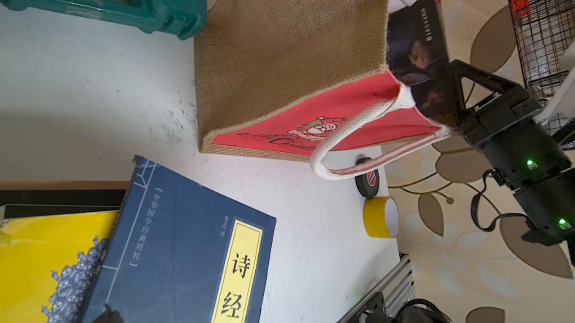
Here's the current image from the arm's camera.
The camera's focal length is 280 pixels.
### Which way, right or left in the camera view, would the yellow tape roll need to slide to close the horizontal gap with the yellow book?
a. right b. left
b

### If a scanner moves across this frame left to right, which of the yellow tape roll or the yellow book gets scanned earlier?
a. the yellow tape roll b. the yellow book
b

